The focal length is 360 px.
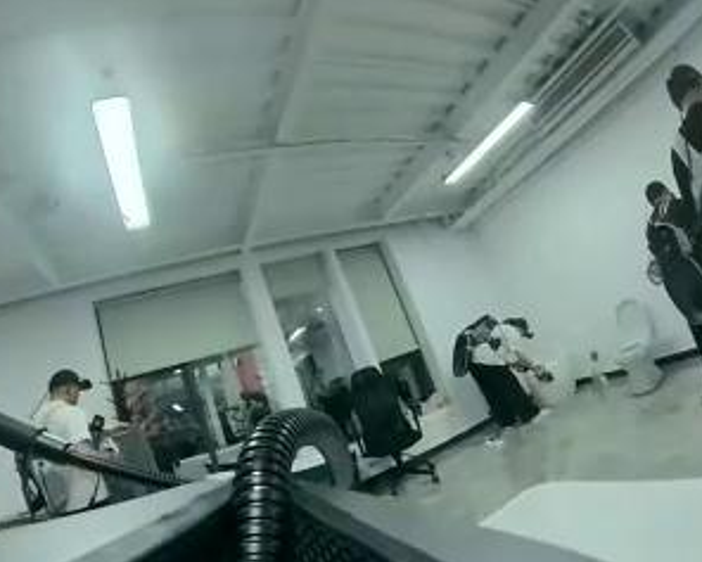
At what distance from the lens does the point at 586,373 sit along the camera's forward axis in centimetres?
394.9

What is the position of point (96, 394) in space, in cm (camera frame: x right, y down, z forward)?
(-227.1, 102.9, 259.1)

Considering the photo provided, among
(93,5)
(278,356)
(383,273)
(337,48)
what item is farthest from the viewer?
(383,273)

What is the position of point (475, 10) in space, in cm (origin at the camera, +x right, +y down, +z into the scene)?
(88.4, -176.3, 208.9)

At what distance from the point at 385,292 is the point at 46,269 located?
3641 millimetres

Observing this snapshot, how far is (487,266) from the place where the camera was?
5056mm

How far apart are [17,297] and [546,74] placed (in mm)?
5266

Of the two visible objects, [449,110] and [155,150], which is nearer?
[155,150]

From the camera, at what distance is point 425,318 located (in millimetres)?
4354

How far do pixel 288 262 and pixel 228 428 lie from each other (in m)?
1.919

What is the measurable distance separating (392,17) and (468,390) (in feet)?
12.547

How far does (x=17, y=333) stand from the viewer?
241.8cm

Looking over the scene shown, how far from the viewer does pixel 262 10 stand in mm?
1559

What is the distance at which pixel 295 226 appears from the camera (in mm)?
3882

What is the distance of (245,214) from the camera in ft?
10.536

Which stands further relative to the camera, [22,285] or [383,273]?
[383,273]

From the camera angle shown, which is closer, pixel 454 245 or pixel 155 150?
pixel 155 150

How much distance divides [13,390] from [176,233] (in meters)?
2.172

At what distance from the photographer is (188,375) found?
10.243 feet

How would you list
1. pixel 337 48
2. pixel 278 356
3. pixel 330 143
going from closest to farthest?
pixel 337 48, pixel 330 143, pixel 278 356

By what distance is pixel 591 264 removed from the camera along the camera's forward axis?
12.280 ft

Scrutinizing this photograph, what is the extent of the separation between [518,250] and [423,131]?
216.3cm

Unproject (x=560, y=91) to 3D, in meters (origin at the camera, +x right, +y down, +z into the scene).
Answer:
(1.952, -1.705, 2.975)
